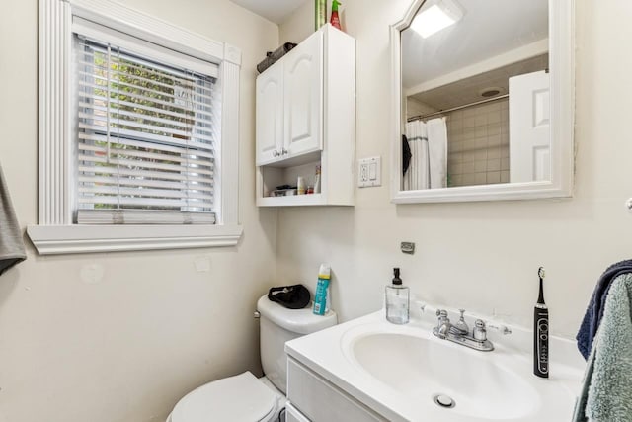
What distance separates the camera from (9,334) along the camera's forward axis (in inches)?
40.4

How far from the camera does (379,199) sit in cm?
117

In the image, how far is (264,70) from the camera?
5.04 ft

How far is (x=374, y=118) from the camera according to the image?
1.19 meters

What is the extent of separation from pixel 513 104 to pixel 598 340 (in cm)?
63

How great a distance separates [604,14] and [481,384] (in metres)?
0.94

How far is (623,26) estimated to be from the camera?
2.21 ft

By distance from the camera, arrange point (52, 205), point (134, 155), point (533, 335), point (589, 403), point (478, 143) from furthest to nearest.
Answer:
point (134, 155)
point (52, 205)
point (478, 143)
point (533, 335)
point (589, 403)

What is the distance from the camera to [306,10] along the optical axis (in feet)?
5.03

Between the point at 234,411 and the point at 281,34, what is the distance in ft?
6.09

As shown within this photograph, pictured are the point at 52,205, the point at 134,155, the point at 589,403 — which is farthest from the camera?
the point at 134,155

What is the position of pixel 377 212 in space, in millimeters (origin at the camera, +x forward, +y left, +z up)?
(1173, -243, -8)

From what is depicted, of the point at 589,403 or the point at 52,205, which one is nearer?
the point at 589,403

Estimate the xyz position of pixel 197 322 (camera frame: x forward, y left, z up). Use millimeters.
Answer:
(1412, 565, -530)

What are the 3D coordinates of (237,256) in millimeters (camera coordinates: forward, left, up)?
(1549, 409, -237)

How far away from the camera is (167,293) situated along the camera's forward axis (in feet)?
4.39

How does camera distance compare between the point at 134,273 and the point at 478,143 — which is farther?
the point at 134,273

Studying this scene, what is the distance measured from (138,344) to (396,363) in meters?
1.07

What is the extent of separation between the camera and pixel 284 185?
1.66 m

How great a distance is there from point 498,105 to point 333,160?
1.89 ft

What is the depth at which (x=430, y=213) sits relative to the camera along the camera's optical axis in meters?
1.01

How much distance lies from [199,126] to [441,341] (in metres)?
1.40

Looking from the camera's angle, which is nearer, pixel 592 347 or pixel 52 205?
pixel 592 347
